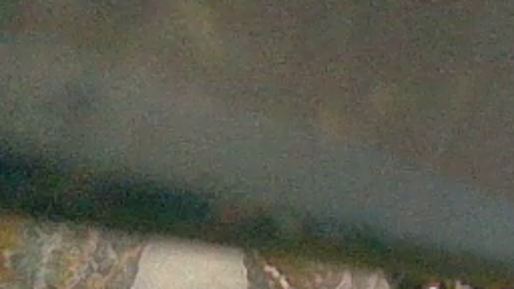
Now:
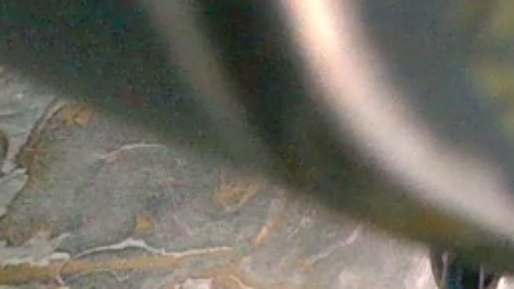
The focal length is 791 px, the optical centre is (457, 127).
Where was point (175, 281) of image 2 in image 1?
out of view
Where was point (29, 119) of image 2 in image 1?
out of view
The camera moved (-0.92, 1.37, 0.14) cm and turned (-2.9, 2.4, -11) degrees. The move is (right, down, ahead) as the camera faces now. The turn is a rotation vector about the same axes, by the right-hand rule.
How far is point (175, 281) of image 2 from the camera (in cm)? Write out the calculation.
Match in image 1: out of view, so can't triangulate
Depth by eye: about 11.8 cm
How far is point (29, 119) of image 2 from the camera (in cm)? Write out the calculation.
Match in image 1: out of view, so can't triangulate
Depth by eye: about 9.1 cm
